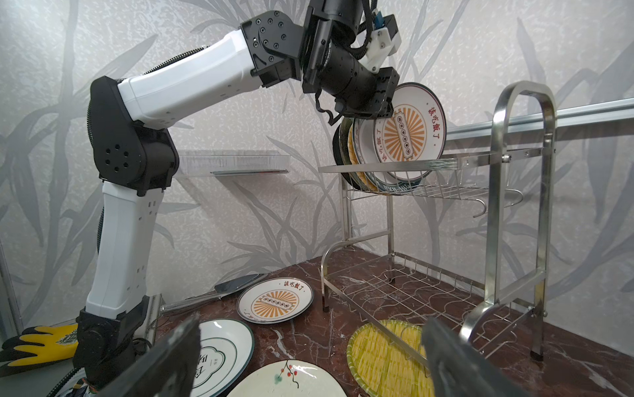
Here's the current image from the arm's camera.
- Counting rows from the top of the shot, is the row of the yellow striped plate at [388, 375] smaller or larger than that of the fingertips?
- larger
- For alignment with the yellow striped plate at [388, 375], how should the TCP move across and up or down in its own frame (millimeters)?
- 135 millimeters right, 322 millimeters down
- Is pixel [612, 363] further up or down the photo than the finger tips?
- down
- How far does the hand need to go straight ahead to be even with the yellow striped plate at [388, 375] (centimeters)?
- 14.5 centimeters
